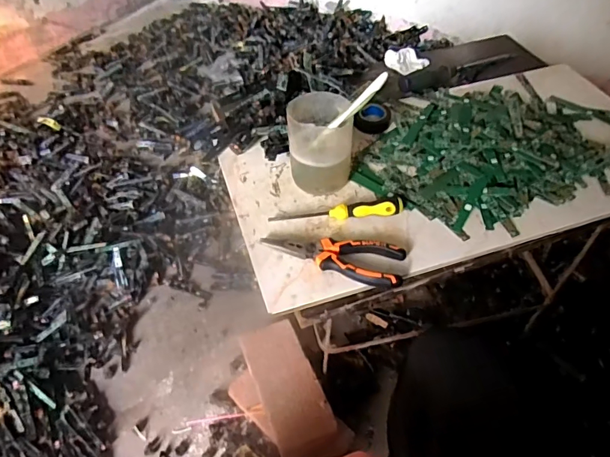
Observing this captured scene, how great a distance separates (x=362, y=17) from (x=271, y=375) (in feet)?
3.80

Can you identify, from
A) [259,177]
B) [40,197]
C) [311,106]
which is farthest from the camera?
[40,197]

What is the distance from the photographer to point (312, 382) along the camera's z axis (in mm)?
766

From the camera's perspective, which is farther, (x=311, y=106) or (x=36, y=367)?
(x=36, y=367)

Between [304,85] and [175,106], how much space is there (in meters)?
0.73

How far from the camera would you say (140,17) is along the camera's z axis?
1663 millimetres

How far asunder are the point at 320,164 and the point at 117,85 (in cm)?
108.9

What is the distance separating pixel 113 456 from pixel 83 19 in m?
1.35

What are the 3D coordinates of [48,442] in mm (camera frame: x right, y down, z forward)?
(-425, 355, 767)

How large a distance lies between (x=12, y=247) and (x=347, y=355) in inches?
27.85

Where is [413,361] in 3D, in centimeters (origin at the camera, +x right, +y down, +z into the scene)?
(11.2, 13.7, 47.7)

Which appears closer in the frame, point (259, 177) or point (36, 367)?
point (259, 177)

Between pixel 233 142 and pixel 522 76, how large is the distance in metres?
0.45

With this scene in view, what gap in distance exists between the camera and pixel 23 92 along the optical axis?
1373 mm

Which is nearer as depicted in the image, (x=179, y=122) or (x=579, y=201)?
(x=579, y=201)

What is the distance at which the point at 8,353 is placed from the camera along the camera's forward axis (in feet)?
2.80

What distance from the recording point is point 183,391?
0.85 metres

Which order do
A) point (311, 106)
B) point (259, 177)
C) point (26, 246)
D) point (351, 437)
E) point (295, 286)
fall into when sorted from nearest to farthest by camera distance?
1. point (295, 286)
2. point (311, 106)
3. point (259, 177)
4. point (351, 437)
5. point (26, 246)

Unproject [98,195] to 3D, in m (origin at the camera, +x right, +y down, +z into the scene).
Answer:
(-0.492, -0.079, 1.103)

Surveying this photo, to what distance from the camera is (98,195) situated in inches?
43.39

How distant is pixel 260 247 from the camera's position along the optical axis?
1.685 ft

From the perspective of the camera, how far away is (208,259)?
3.367 ft

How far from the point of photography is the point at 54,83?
1.37m
